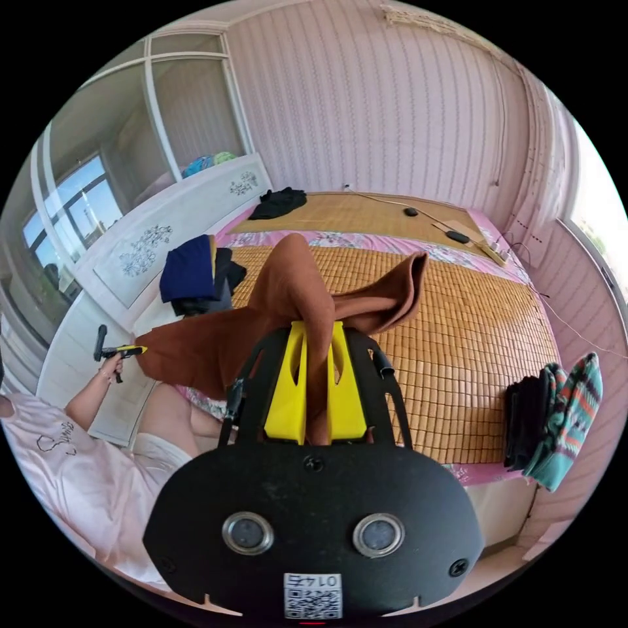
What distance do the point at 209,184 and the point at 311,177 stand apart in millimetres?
1035

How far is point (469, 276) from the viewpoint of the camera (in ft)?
2.266

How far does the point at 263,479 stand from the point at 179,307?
35.64 inches

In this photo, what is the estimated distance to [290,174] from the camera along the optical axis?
5.323 ft

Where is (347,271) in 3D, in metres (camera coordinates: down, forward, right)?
(-0.224, 0.809, 0.155)

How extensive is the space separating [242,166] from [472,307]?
211.0cm

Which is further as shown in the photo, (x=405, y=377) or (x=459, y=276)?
(x=459, y=276)

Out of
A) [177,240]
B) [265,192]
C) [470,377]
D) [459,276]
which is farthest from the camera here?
[265,192]

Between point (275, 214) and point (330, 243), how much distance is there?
739 mm

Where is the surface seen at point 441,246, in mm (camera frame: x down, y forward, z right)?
(-420, 852, 735)

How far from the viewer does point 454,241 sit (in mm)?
879

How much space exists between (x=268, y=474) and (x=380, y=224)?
4.321 ft

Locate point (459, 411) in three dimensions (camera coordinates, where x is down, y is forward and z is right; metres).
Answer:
(0.260, 0.389, 0.420)

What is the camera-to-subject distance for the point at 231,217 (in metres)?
1.410

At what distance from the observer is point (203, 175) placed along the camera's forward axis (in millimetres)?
1039

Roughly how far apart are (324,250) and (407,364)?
703 millimetres

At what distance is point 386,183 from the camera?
1422 mm

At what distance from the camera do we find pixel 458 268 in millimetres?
731

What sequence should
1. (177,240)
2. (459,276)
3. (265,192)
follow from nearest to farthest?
(459,276)
(177,240)
(265,192)

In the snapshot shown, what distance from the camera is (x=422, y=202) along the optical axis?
1299 mm

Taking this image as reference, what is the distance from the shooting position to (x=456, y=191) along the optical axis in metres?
1.174

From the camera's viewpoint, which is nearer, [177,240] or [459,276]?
[459,276]

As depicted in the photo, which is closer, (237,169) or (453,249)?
(453,249)
